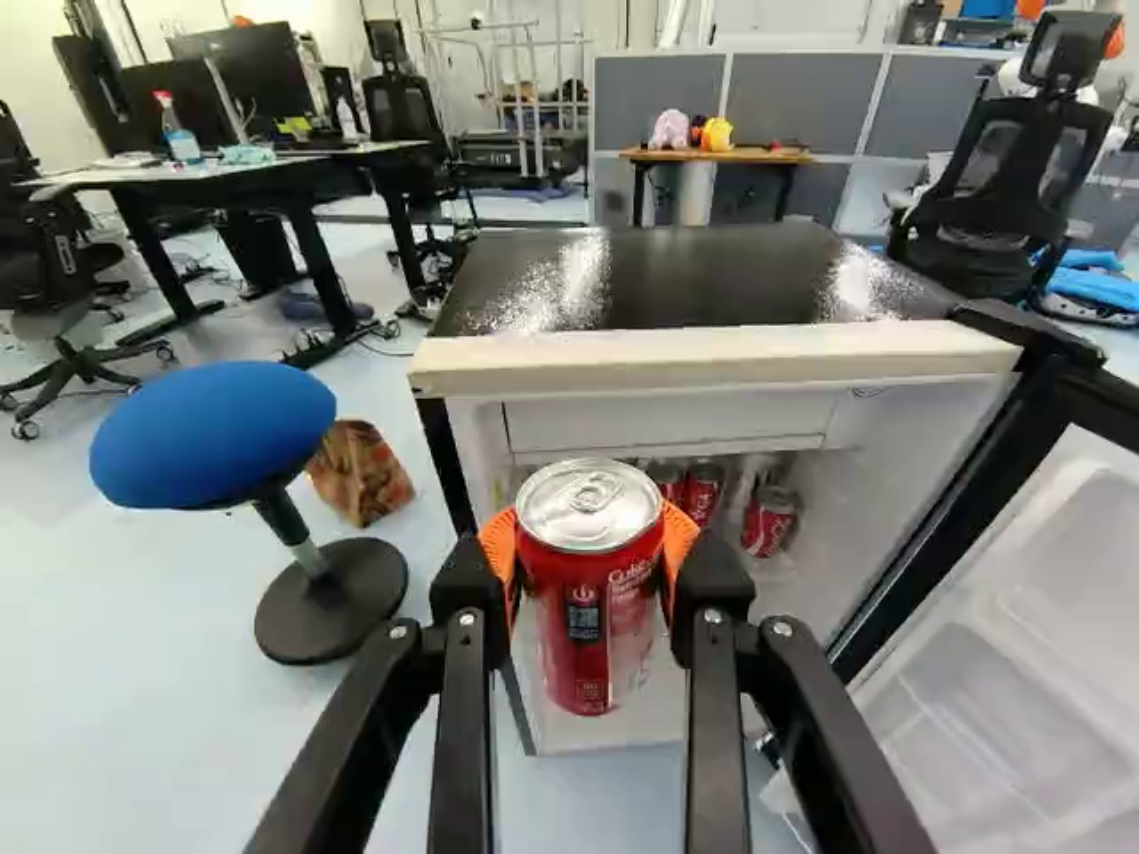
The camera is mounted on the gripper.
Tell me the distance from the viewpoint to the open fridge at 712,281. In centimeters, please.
39.8
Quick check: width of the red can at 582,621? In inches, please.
1.8
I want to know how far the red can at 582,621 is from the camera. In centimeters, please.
16.3
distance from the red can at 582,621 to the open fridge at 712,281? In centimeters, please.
34.4
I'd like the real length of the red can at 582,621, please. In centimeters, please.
11.5
